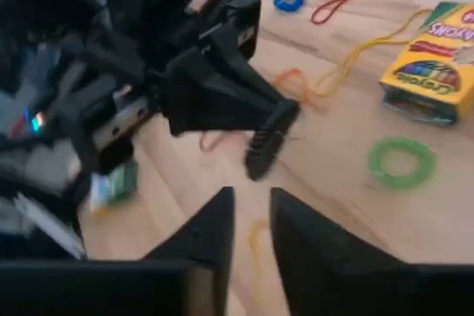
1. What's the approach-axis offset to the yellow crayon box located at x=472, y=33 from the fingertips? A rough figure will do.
18 centimetres from the fingertips.
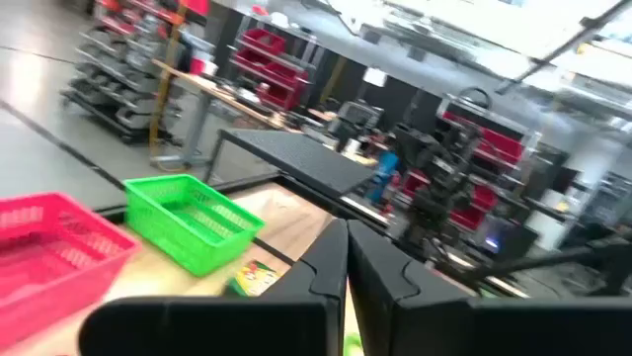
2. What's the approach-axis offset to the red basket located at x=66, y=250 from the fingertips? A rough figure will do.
17 centimetres from the fingertips.
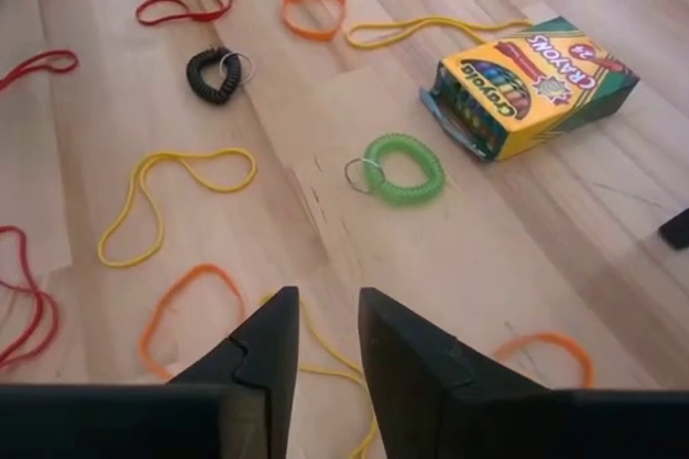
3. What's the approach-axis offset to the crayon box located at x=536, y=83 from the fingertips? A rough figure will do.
17 centimetres from the fingertips.
